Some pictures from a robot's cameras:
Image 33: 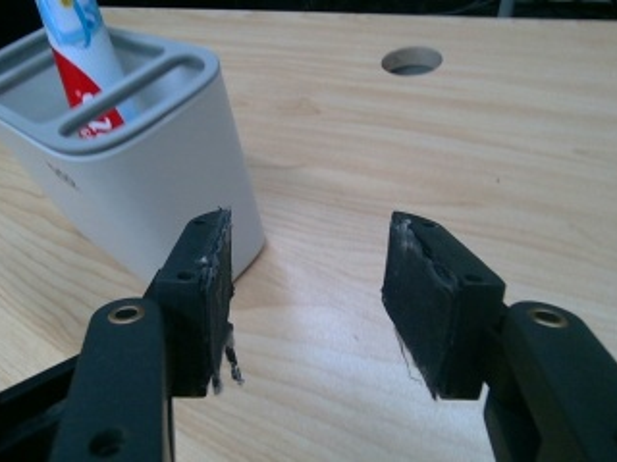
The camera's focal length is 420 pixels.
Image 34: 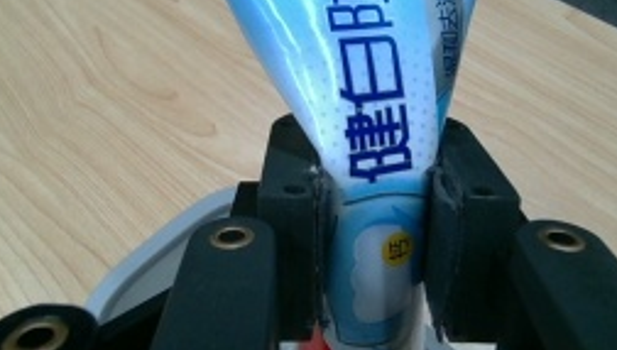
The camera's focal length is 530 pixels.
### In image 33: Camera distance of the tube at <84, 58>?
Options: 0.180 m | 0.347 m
0.180 m

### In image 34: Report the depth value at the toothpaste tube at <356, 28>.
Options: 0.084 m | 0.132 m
0.084 m

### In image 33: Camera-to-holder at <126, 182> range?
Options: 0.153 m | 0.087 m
0.153 m

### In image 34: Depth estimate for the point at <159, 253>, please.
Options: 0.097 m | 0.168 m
0.168 m

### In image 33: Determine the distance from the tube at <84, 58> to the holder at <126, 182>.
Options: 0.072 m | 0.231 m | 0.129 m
0.072 m

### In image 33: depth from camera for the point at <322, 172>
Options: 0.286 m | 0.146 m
0.286 m

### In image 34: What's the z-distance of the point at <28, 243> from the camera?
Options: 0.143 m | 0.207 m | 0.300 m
0.300 m

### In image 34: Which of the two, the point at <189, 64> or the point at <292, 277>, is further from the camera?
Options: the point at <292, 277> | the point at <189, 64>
the point at <189, 64>

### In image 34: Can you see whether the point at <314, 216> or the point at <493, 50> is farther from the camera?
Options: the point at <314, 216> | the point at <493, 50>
the point at <493, 50>

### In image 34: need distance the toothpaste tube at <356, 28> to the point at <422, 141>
0.021 m

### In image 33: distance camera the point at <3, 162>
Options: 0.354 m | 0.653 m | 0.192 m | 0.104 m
0.354 m

